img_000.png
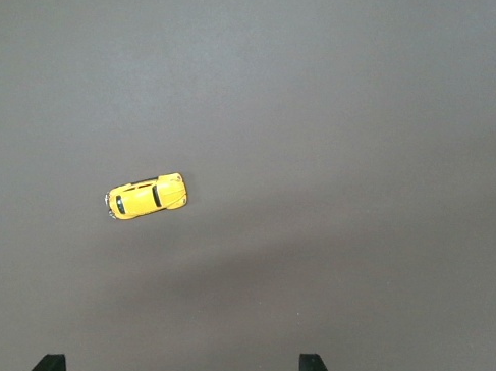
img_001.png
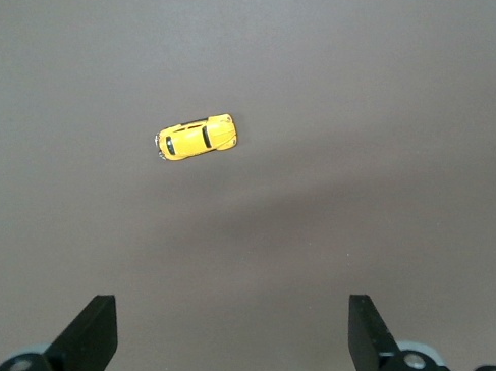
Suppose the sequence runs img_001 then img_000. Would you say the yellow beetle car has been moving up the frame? no
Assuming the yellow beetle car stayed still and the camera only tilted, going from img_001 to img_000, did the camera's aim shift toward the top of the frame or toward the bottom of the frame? toward the top of the frame
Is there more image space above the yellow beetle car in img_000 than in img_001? yes
